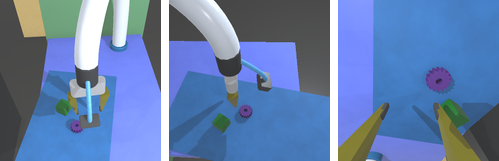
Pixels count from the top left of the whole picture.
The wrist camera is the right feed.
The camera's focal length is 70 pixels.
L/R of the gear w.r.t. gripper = right
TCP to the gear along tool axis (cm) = 3.1
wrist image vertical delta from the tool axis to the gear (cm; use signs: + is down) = -2.8
